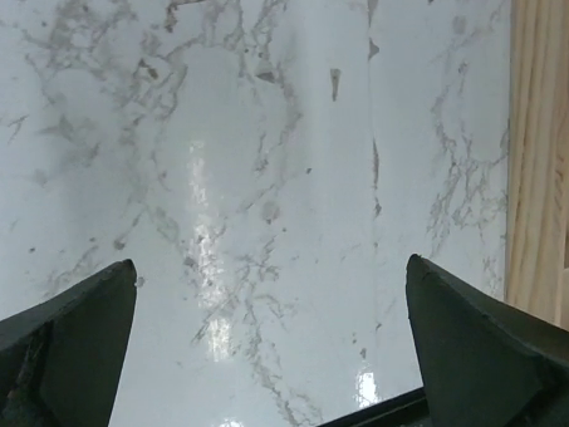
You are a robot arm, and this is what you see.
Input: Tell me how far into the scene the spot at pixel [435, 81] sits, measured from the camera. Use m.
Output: 0.354 metres.
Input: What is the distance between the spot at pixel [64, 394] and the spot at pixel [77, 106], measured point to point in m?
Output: 0.194 metres.
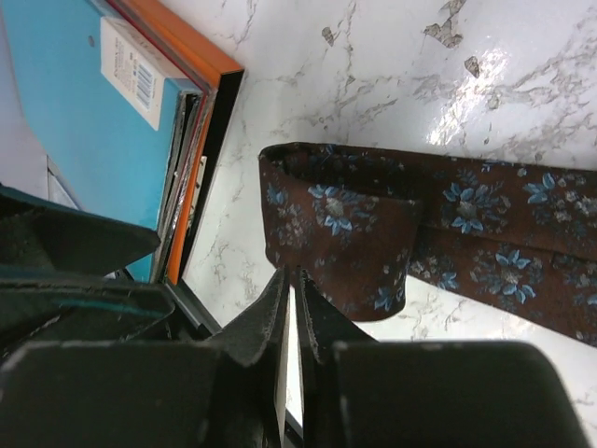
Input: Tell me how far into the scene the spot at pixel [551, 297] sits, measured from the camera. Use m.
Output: 0.161 metres.
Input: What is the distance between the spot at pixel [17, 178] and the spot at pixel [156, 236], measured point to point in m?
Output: 0.457 metres.
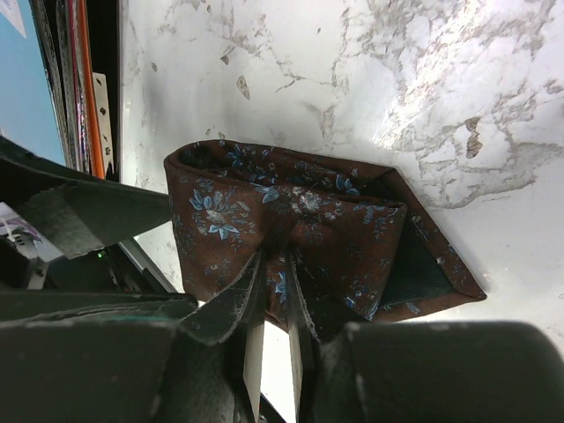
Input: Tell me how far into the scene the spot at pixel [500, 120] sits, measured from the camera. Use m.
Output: 0.101 metres.
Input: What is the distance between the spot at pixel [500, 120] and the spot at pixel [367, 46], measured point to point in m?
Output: 0.049 metres.
